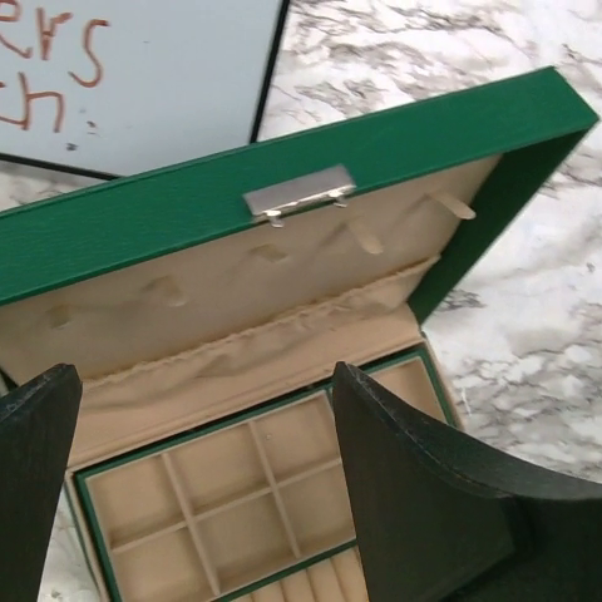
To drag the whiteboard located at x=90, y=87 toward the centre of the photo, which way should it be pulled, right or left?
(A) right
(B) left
A

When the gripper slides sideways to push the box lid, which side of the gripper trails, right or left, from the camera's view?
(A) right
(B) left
B

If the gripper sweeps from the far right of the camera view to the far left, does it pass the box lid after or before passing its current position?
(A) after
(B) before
B

